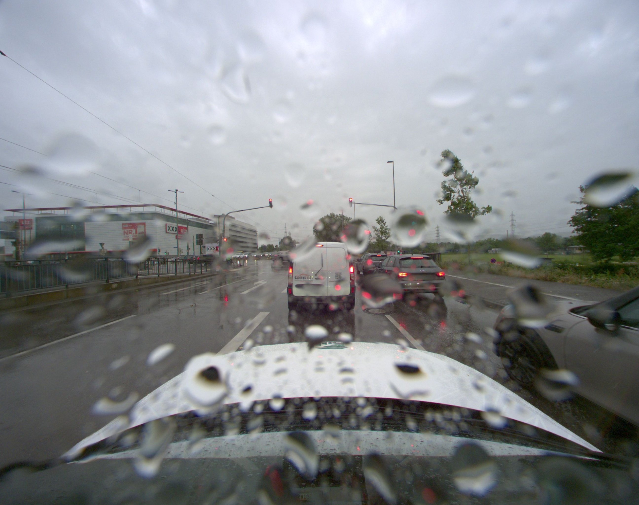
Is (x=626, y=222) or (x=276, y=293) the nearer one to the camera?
(x=276, y=293)

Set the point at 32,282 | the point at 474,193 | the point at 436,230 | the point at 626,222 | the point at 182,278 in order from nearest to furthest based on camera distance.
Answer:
the point at 32,282 < the point at 182,278 < the point at 474,193 < the point at 436,230 < the point at 626,222

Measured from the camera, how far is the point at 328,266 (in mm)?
5901

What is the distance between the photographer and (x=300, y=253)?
234 inches

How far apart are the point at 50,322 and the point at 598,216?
154 feet

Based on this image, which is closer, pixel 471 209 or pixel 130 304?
pixel 130 304

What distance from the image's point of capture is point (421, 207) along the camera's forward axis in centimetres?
2229

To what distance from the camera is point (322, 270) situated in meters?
5.88

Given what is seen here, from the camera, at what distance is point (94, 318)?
337 inches

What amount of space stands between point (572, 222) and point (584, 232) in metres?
3.52

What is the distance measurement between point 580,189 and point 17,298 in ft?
158

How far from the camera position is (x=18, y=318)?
6.09m

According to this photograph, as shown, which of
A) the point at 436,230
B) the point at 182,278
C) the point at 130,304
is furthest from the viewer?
the point at 436,230

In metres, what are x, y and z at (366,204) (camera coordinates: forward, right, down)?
(23.32, 4.17, -4.48)

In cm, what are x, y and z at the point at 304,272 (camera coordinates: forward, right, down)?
(590, -48, 51)

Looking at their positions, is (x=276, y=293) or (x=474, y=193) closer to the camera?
(x=276, y=293)

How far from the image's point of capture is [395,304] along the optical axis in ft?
23.5

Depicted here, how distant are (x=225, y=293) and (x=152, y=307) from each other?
11.6 meters

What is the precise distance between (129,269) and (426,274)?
12000 mm

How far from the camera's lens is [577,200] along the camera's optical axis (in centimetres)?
3088

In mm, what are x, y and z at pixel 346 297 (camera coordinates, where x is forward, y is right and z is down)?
(5865, 540, 1109)

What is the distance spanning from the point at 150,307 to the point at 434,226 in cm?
2197

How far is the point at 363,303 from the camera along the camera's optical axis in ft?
19.1
